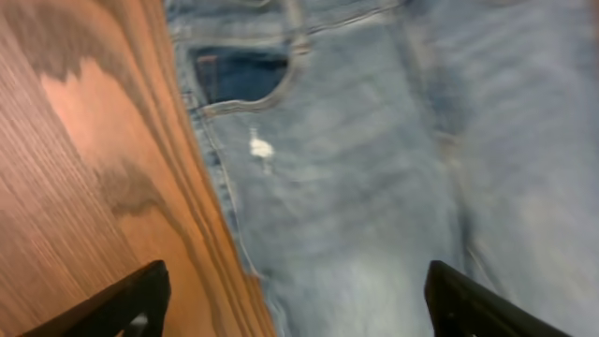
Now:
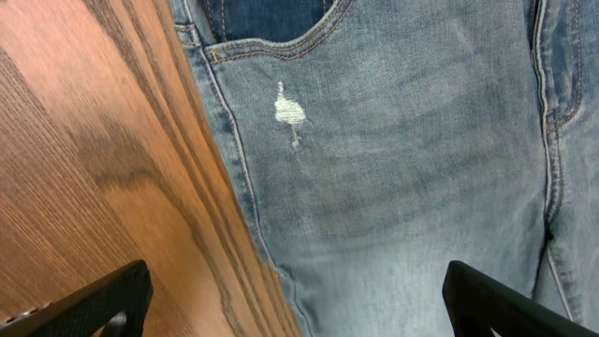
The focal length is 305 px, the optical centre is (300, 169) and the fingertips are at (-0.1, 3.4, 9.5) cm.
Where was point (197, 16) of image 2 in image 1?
[196, 88]
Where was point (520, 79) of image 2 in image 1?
[417, 120]
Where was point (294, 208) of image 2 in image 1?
[269, 221]
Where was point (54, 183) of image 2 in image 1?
[78, 214]
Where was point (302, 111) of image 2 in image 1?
[270, 148]
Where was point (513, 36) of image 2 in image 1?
[406, 92]
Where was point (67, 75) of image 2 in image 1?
[101, 132]
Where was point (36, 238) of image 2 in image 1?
[55, 264]
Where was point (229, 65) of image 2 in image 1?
[218, 119]
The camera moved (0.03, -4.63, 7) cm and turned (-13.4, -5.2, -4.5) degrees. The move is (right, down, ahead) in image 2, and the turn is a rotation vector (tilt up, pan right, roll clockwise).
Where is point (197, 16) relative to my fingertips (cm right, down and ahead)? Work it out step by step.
Same point in image 1: (196, 88)
Lens distortion: small
With the camera's turn undone = (196, 88) rotated by (13.4, 5.2, 4.5) degrees = (228, 1)
Disparity in x = 228 - 197 = 31 px
Pixels from centre = 228 - 300 = -72 px
Depth = (focal length * move right - pixels from centre * move ahead) / disparity = (305 * 0.03 - (-72) * 7) / 31 = (9.15 - (-504)) / 31 = 513.15 / 31 = 16.6 cm
Right of the camera = (x - centre x) * depth / focal length = (197 - 300) * 16.6 / 305 = -5.6 cm
Down from the camera = (y - centre y) * depth / focal length = (16 - 169) * 16.6 / 305 = -8.3 cm
From the fingertips = (right, down, depth) - fingertips = (-5.6, -8.3, 16.6) - (-0.1, 3.4, 9.5) = (-5.5, -11.7, 7.1) cm
Is that point where the fingertips would close? no
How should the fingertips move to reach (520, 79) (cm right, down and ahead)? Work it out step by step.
Same point in image 1: (417, 120)
Lens distortion: small
With the camera's turn undone = (417, 120) rotated by (13.4, 5.2, 4.5) degrees = (466, 51)
Disparity in x = 466 - 520 = -54 px
Pixels from centre = 466 - 300 = 166 px
Depth = (focal length * move right - pixels from centre * move ahead) / disparity = (305 * 0.03 - 166 * 7) / (-54) = (9.15 - 1162) / (-54) = -1152.85 / (-54) = 21.3 cm
Right of the camera ≈ 15.6 cm
Down from the camera ≈ -6.4 cm
From the fingertips = (right, down, depth) - fingertips = (15.6, -6.4, 21.3) - (-0.1, 3.4, 9.5) = (15.7, -9.8, 11.8) cm
Is that point where the fingertips would close? no
